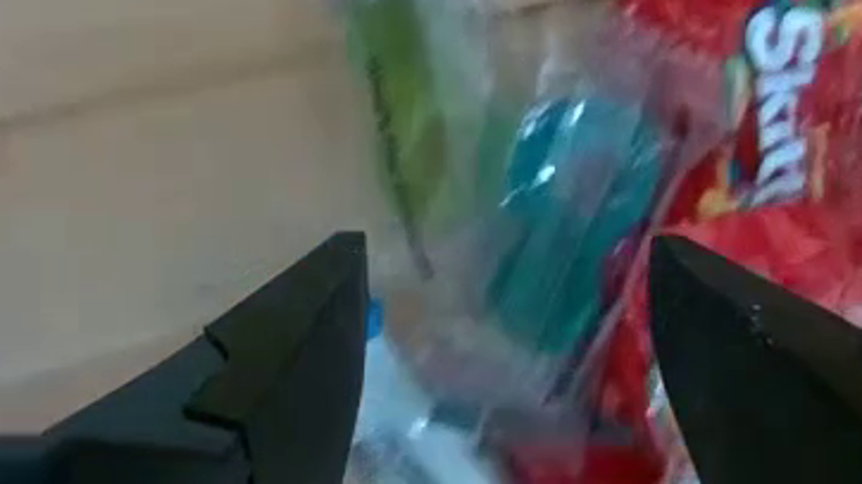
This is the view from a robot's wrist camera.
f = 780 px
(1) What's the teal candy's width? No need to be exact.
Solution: Something like 2 centimeters.
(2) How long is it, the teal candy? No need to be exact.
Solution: Somewhere around 4 centimeters.
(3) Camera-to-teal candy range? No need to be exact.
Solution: The camera is 13 centimeters from the teal candy.
